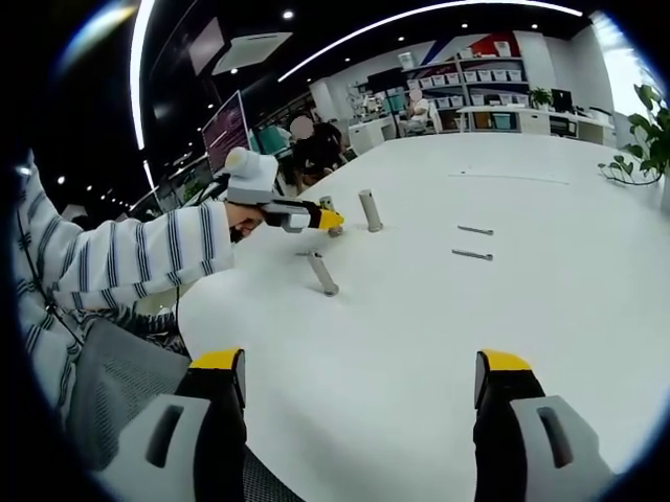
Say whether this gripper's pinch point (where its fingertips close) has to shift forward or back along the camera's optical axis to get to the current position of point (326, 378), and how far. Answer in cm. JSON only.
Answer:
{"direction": "forward", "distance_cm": 5.0}

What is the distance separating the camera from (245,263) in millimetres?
417

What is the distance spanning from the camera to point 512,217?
10.15 inches

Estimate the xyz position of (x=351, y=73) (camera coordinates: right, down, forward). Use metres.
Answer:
(0.036, -4.776, 4.377)

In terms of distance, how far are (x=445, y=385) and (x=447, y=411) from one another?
0.88 inches

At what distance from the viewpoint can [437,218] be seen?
0.319 metres

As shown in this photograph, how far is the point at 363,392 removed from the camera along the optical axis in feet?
0.506

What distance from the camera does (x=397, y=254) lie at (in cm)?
28.3

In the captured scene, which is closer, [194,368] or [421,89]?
[194,368]

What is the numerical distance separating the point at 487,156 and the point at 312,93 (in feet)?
20.597

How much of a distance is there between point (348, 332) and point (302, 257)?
0.179m

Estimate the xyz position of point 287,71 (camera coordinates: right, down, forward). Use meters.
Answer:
(-1.410, -4.158, 3.572)

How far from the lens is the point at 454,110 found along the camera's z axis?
378.7 centimetres

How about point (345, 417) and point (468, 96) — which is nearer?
point (345, 417)

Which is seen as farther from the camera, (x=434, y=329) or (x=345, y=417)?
(x=434, y=329)

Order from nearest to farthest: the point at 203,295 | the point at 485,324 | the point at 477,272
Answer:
the point at 485,324, the point at 477,272, the point at 203,295

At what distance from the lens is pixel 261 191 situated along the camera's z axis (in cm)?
26.1

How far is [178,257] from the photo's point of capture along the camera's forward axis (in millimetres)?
217

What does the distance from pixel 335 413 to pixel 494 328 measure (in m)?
0.151

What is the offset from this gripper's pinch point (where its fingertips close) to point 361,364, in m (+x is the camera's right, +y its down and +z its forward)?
(0.006, 0.033, 0.052)

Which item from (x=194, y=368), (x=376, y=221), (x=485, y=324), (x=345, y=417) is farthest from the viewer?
(x=376, y=221)

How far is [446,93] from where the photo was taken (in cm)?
363.5

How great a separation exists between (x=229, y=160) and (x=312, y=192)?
1.364ft

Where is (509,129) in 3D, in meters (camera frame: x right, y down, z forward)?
(3.293, -2.617, 3.133)

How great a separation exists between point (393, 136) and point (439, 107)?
186.5cm

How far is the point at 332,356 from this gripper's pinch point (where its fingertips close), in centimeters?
7.8

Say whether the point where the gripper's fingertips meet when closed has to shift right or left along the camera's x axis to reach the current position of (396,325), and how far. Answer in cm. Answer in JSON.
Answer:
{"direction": "right", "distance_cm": 3.9}
